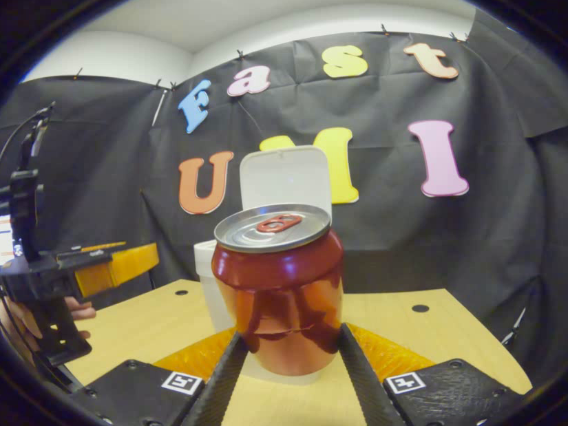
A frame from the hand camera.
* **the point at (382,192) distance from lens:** 649 mm
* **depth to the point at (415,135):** 597 mm
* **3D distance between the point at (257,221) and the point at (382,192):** 636 mm
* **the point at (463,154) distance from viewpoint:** 512 mm
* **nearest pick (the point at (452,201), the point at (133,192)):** the point at (452,201)
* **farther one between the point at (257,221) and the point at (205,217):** the point at (205,217)
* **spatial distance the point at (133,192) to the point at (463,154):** 1505 mm
